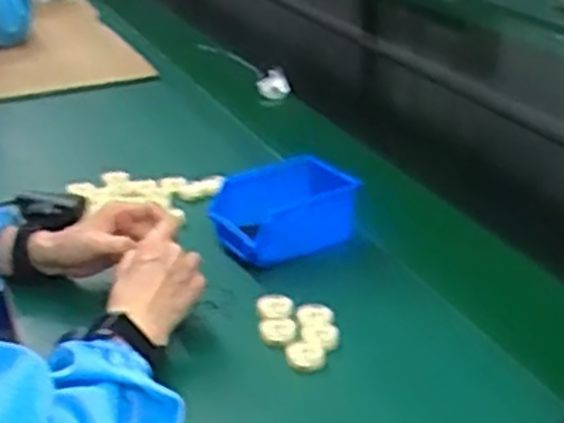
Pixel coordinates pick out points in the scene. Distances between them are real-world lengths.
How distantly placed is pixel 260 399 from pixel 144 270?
15.1 cm

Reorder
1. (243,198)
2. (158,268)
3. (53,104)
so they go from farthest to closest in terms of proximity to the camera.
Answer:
(53,104), (243,198), (158,268)

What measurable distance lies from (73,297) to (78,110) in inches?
25.16

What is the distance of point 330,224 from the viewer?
0.879 m

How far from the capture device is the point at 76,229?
2.661 ft

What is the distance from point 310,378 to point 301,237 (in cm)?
19.7

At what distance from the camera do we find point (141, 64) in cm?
144.1

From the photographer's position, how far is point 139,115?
144.6 cm

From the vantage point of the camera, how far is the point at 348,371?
722 mm

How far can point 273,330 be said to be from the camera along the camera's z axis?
75.3 cm

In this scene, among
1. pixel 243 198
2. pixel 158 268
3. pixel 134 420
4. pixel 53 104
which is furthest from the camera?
pixel 53 104

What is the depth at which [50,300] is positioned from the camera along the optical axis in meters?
0.832

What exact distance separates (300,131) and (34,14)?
560 millimetres

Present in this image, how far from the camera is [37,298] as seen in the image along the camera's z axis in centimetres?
83.2

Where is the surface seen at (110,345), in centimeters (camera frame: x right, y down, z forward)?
(-13.4, 10.5, 64.4)

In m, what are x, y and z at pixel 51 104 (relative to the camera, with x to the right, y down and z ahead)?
(-0.384, -0.179, 1.396)

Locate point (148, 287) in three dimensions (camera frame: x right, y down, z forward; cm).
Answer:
(-11.5, 6.6, 71.1)

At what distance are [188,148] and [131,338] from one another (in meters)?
0.817

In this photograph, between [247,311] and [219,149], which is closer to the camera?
[247,311]

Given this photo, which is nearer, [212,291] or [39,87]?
[212,291]

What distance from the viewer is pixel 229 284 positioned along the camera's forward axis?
833mm

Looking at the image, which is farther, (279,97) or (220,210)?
(279,97)
